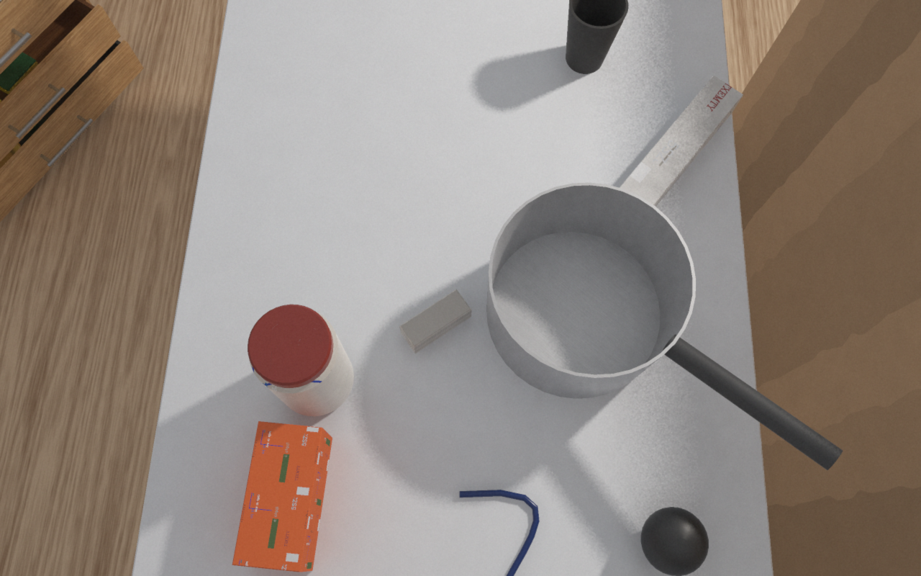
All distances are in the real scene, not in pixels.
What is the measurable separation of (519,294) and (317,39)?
416 millimetres

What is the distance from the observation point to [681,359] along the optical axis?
0.718 m

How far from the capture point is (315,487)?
2.404 feet

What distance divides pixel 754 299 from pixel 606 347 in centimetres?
85.1

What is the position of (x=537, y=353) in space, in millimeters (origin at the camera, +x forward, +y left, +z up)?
(831, -83, -71)

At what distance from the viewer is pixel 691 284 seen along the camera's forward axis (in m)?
0.746

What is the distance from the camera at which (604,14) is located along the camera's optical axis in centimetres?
91.4

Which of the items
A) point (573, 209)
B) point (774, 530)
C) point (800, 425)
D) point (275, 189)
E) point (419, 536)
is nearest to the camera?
point (800, 425)

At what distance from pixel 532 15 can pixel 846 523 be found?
2.869 ft

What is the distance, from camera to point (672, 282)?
2.633ft

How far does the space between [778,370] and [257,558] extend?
1.069 meters

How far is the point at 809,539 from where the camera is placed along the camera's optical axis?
1.280 meters

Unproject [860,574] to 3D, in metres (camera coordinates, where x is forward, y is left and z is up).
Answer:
(1.116, -0.580, -0.415)

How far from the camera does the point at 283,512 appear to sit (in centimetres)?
71.2

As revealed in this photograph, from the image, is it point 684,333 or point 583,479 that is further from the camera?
point 684,333

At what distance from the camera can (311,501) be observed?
2.365 ft

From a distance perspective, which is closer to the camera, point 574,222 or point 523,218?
point 523,218
